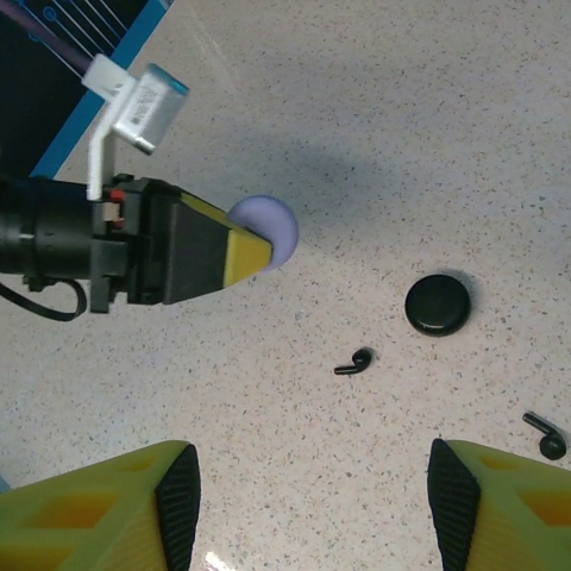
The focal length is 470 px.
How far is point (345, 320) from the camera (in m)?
0.394
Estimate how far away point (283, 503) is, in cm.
35.5
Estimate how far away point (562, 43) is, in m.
0.414
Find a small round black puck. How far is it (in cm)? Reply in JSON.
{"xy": [438, 303], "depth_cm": 34.8}
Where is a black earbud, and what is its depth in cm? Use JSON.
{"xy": [551, 443], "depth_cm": 29.6}
